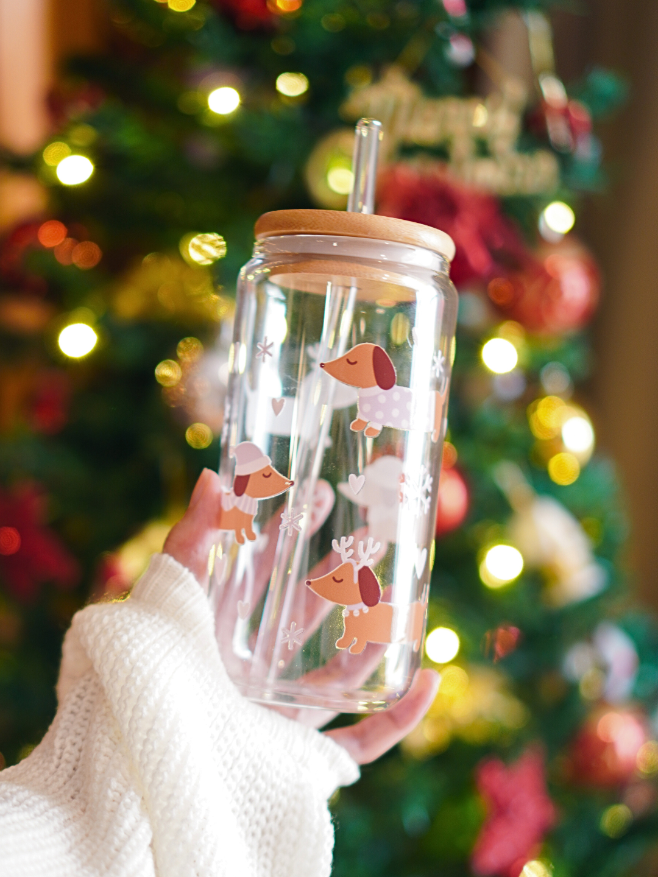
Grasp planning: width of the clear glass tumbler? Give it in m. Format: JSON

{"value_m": 0.066}

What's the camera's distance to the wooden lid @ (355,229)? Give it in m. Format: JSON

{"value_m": 0.361}

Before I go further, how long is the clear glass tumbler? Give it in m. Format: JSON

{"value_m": 0.151}

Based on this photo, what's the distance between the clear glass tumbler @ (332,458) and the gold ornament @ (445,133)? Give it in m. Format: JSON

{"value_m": 0.315}

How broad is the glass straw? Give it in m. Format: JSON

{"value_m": 0.008}

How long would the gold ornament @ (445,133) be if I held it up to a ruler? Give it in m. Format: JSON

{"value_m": 0.120}

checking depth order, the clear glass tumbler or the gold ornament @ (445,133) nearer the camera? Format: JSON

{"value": "clear glass tumbler"}

